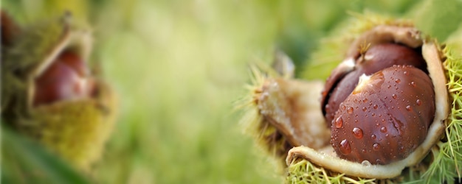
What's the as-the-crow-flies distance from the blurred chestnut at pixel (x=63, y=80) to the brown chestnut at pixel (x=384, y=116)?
A string stretched from the blurred chestnut at pixel (x=63, y=80) to the brown chestnut at pixel (x=384, y=116) would measure 168 millimeters.
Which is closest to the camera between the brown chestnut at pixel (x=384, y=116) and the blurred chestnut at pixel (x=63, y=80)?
Between the brown chestnut at pixel (x=384, y=116) and the blurred chestnut at pixel (x=63, y=80), the one that comes first in depth is the brown chestnut.
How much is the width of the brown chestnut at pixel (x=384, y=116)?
The estimated width of the brown chestnut at pixel (x=384, y=116) is 26 millimeters.
